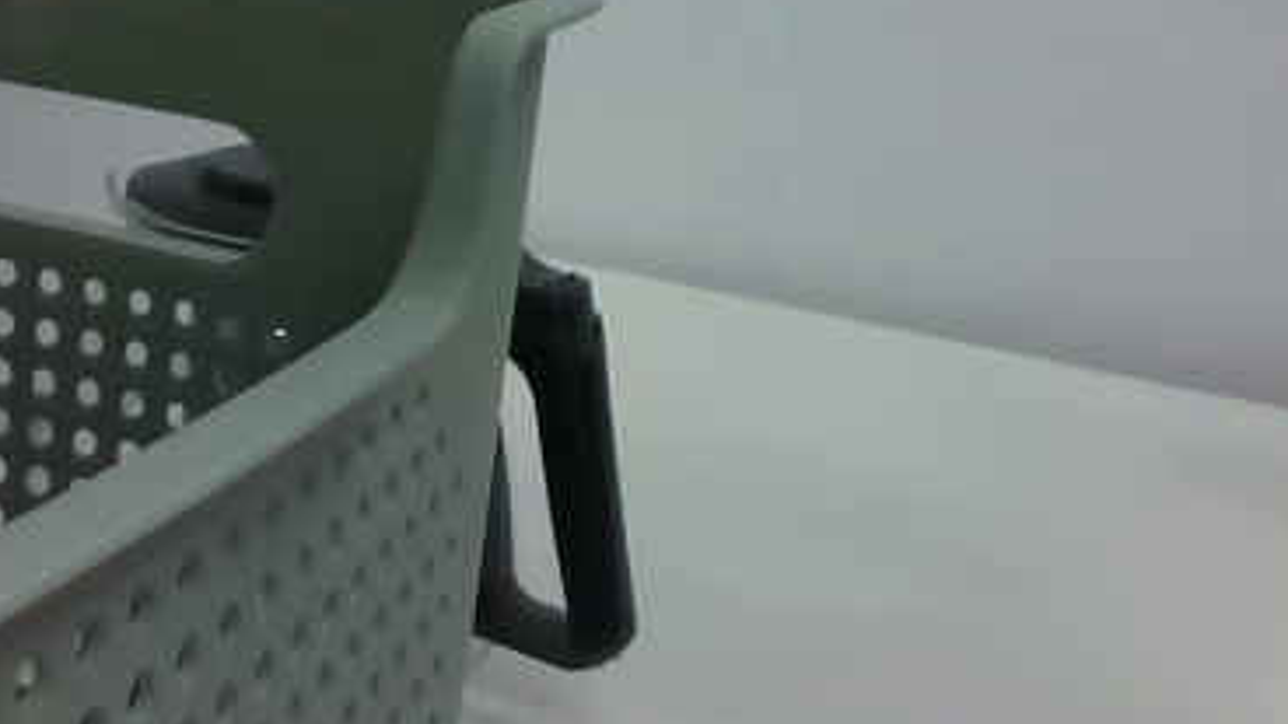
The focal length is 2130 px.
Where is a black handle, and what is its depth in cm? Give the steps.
Position in the image: (554, 323)
Endpoints: (550, 663), (594, 306)
Size in pixels = √((594 − 550)² + (663 − 306)²) = 360 px
Actual size ≈ 8.6 cm
Distance from the camera = focal length × actual size / size in pixels = 2130 × 8.6 / 360 = 50.9 cm
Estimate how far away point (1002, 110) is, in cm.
84.6
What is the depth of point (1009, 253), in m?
0.856
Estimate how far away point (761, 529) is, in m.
0.640
